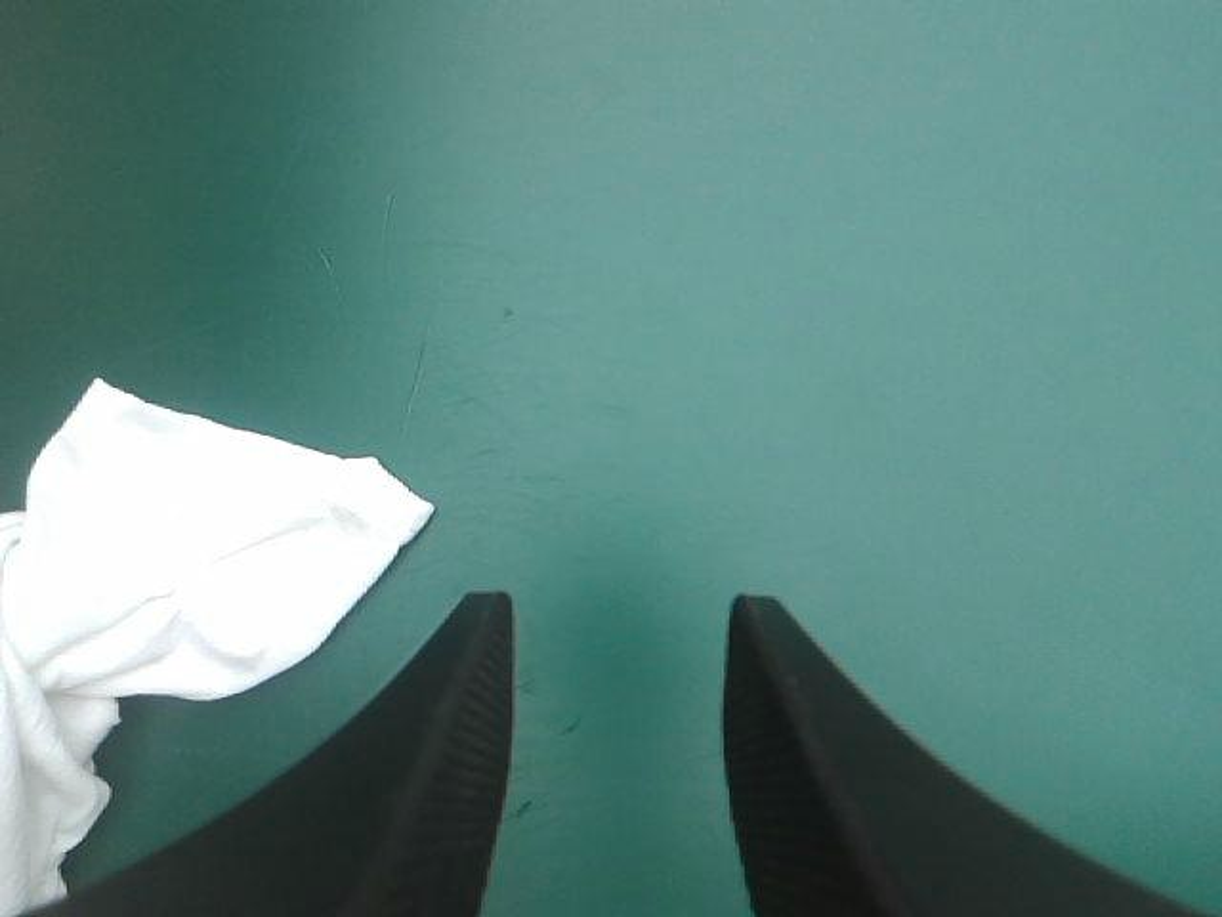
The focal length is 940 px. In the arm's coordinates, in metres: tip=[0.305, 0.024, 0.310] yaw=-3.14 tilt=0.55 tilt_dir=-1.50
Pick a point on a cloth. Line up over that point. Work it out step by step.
Cloth: at (184, 553)
Spot straight below the gripper: (630, 615)
Offset right in the image ≈ -0.163 m
Offset up in the image ≈ 0.019 m
Image right, in the arm's axes = (cos(yaw), sin(yaw)) = (cos(-3.14), sin(-3.14)) = (-1.000, -0.002)
Image up, in the arm's axes = (-sin(yaw), cos(yaw)) = (0.002, -1.000)
Move = offset right × image right + offset up × image up = -0.163 × (-1.000, -0.002) + 0.019 × (0.002, -1.000) = (0.163, -0.019) m
New position = tip + move = (0.305, 0.024) + (0.163, -0.019) = (0.468, 0.005) m
Length of the move = √(0.163² + (-0.019)²) = 0.164 m
Lined up before the move (within 0.02 m)? 0.164 ≥ 0.02, so no
